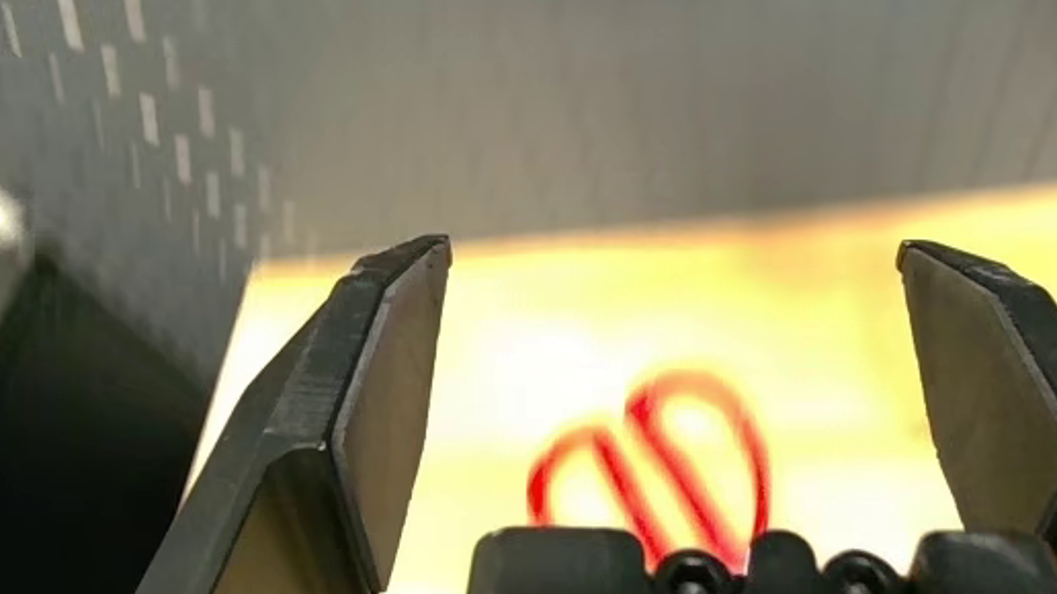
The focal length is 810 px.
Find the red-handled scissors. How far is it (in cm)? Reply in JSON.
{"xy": [699, 386], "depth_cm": 33.7}
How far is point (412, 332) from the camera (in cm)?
10.8
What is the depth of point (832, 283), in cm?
35.8
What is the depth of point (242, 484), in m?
0.07
